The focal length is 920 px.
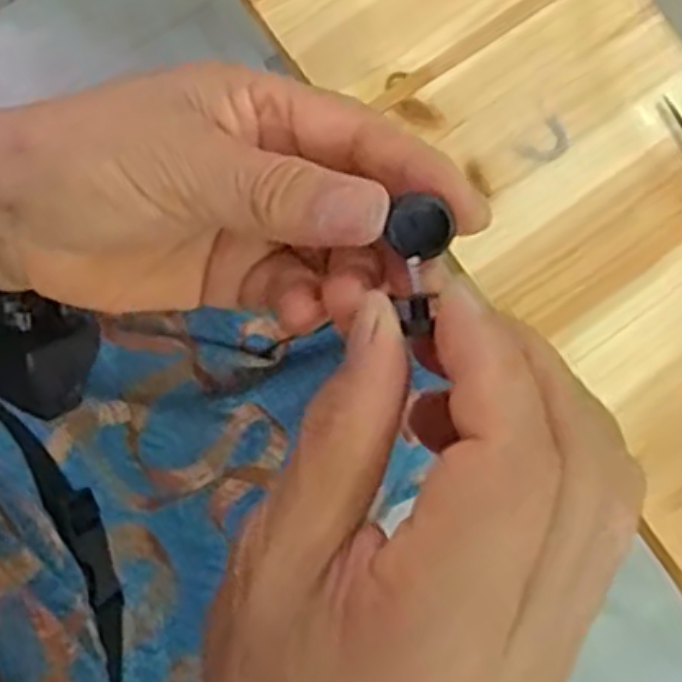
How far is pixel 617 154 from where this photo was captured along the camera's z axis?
1.205 ft

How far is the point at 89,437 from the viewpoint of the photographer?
495 mm

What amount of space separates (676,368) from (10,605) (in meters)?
0.26

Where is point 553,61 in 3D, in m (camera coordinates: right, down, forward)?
(0.086, -0.114, 0.369)

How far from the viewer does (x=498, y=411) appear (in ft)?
0.61

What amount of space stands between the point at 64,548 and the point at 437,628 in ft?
0.88

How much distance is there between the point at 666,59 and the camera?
1.223ft

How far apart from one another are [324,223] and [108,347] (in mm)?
307

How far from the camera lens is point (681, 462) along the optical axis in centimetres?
35.7

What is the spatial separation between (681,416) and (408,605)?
215 mm

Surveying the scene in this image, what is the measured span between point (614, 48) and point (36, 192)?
24.7 centimetres

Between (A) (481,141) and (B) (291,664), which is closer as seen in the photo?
(B) (291,664)

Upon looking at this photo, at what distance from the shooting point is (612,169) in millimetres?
366

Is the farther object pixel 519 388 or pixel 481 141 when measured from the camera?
pixel 481 141

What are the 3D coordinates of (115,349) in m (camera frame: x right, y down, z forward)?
(-0.126, 0.004, 0.510)

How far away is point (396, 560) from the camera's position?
0.595ft

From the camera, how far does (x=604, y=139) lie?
0.37 metres

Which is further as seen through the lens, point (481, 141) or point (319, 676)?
point (481, 141)

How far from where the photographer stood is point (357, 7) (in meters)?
0.36

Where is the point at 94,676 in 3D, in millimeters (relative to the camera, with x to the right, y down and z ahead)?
(-101, 135, 391)

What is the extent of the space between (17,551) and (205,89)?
20.5 centimetres
